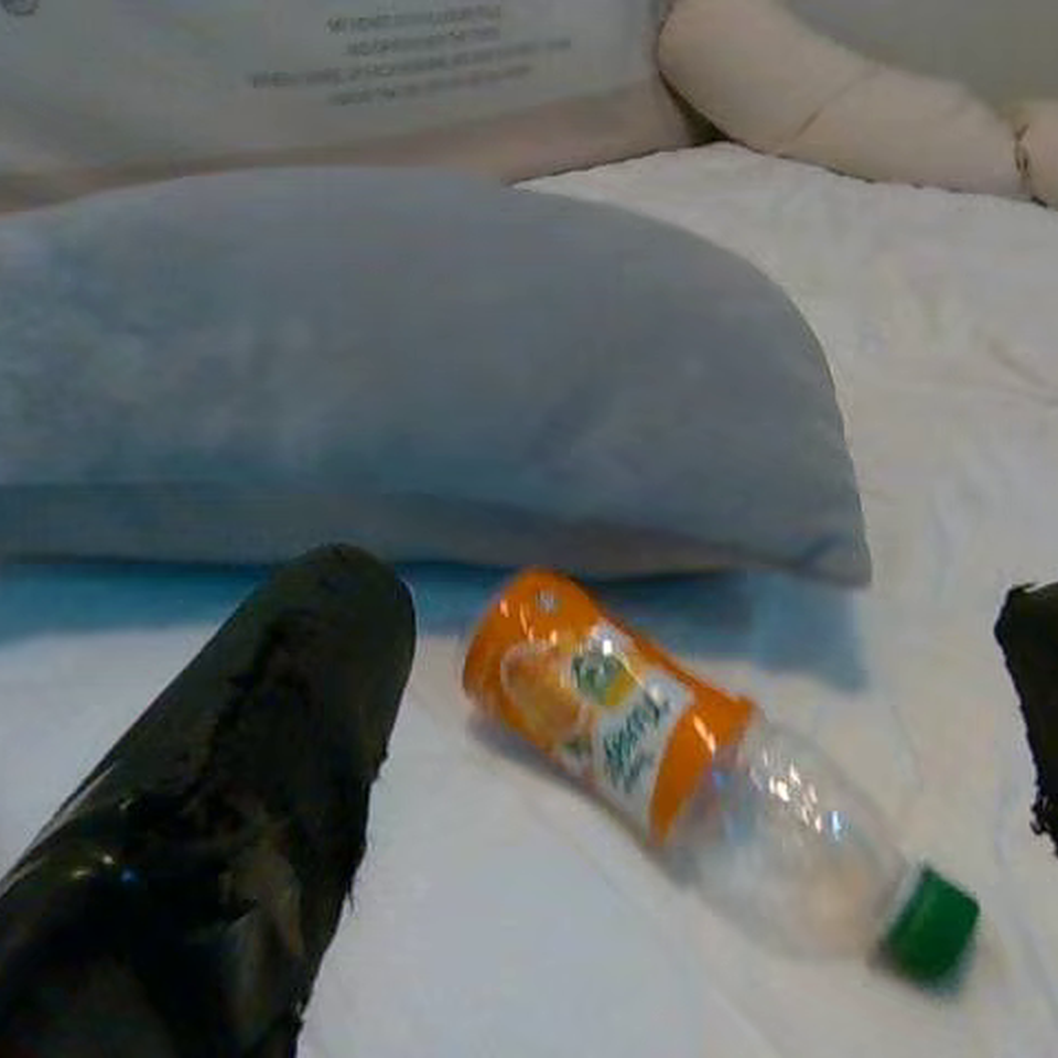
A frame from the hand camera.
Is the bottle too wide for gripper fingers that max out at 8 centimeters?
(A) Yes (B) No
(B)
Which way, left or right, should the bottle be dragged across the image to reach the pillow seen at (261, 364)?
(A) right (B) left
(B)
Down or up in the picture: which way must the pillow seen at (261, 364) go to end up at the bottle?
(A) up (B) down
(B)
